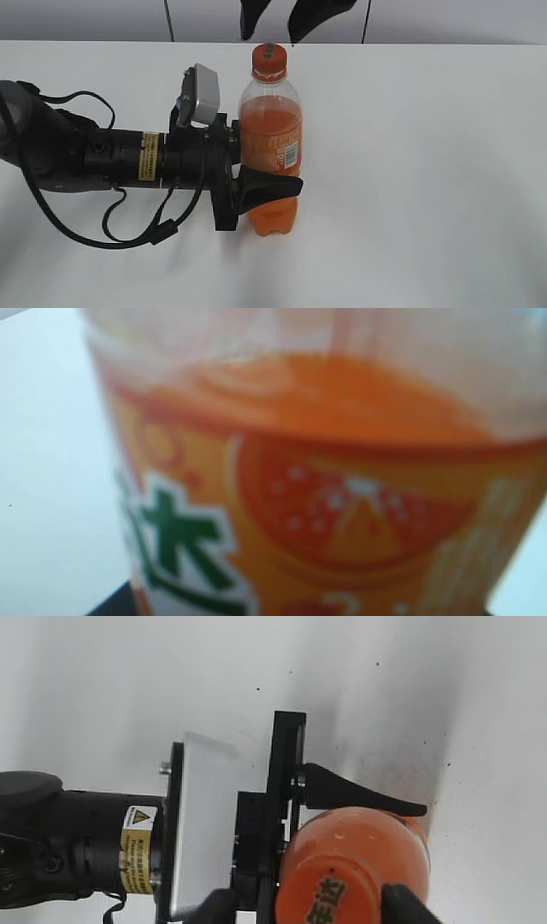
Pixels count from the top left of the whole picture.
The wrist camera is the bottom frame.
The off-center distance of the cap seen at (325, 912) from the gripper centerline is 0.2 inches to the right.
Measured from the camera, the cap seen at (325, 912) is 5.3 inches away.
